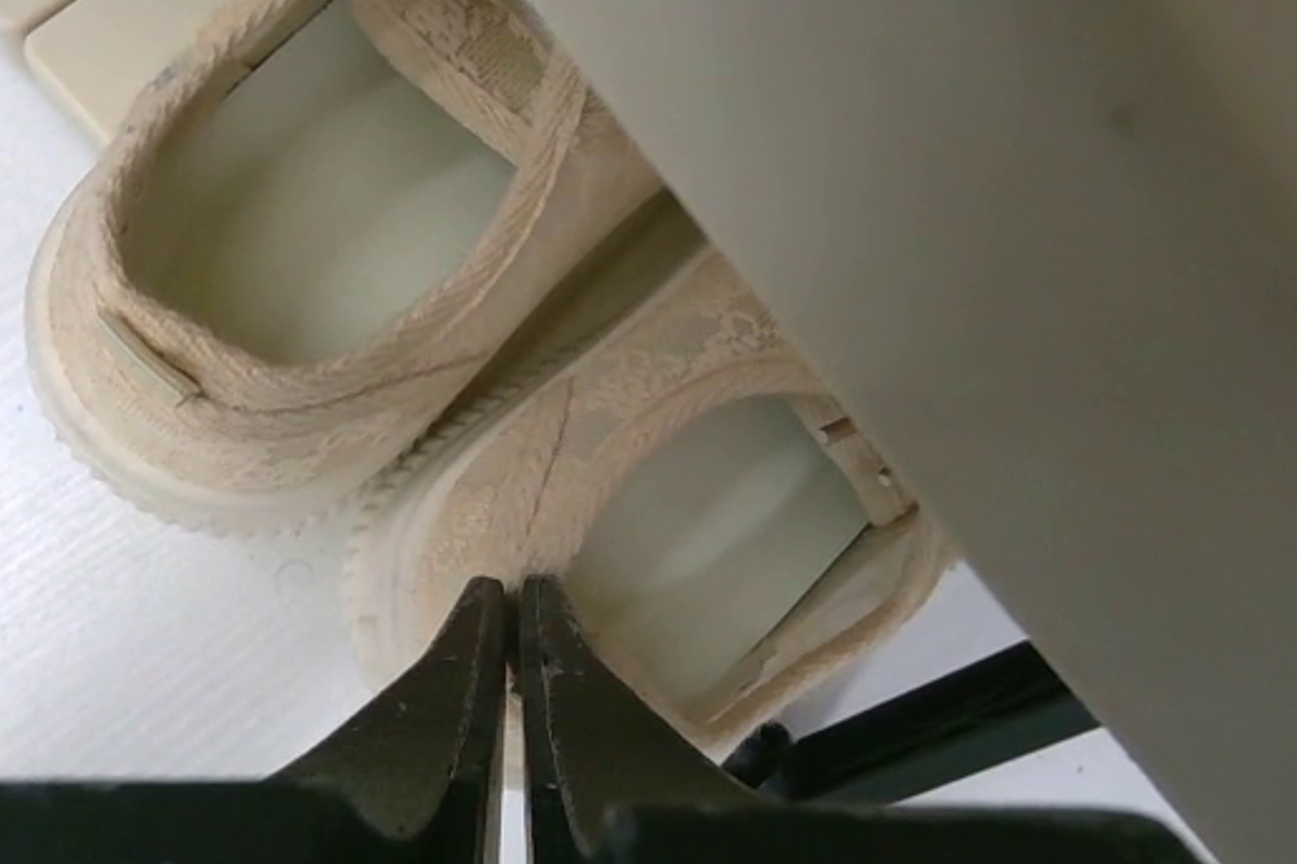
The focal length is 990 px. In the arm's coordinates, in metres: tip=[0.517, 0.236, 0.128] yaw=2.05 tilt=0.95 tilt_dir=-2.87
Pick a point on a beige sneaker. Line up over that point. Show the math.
Beige sneaker: at (341, 200)
Spot straight below the gripper: (404, 564)
Gap right in the picture: about -0.024 m
Gap up in the picture: about 0.071 m
Picture right, in the arm's axes = (cos(yaw), sin(yaw)) = (cos(2.05), sin(2.05)) = (-0.461, 0.887)
Picture up, in the arm's axes = (-sin(yaw), cos(yaw)) = (-0.887, -0.461)
Move = gap right * picture right + gap up * picture up = -0.024 * (-0.461, 0.887) + 0.071 * (-0.887, -0.461) = (-0.052, -0.054) m
Goal = tip + move = (0.517, 0.236) + (-0.052, -0.054) = (0.465, 0.182) m
Length of the move = sqrt((-0.052)^2 + (-0.054)^2) = 0.075 m
Lined up before the move (within 0.02 m)? 0.075 >= 0.02, so no
